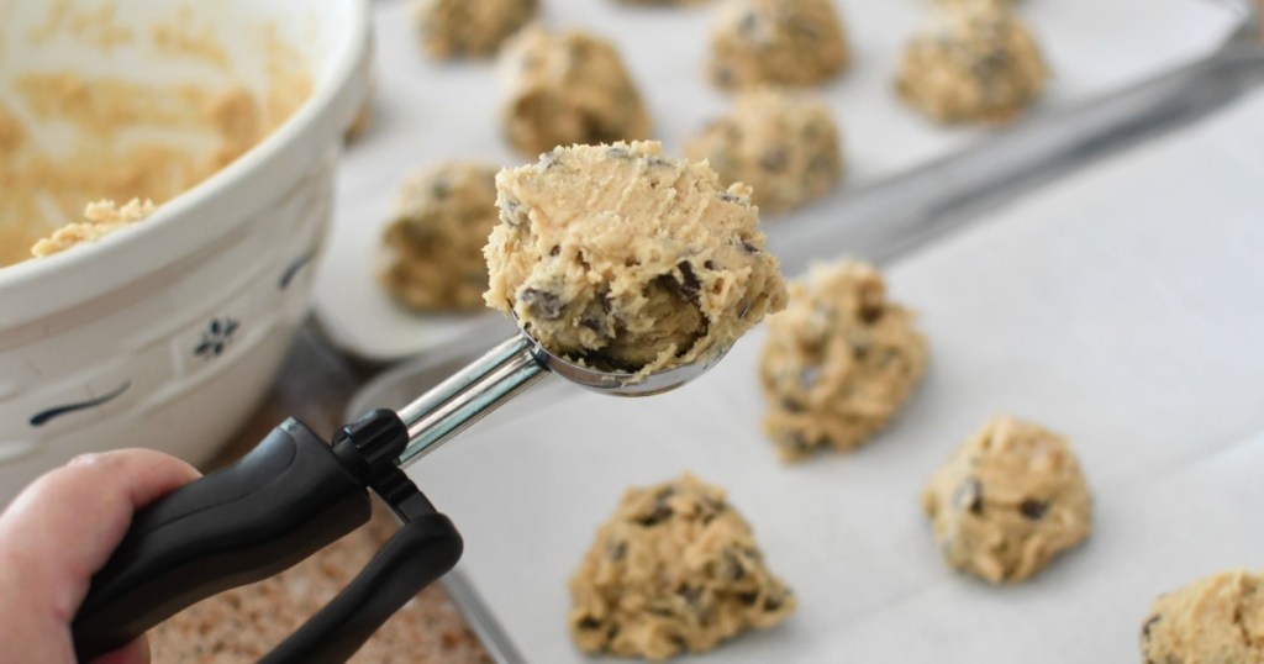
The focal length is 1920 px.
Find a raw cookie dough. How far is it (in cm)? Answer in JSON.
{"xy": [628, 258], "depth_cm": 40.2}
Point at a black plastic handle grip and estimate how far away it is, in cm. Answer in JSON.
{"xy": [221, 535], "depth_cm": 36.1}
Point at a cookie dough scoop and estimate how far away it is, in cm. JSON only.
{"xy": [330, 481], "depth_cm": 36.4}
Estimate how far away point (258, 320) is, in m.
0.510
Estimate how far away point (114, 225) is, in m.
0.451
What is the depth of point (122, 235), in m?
0.441
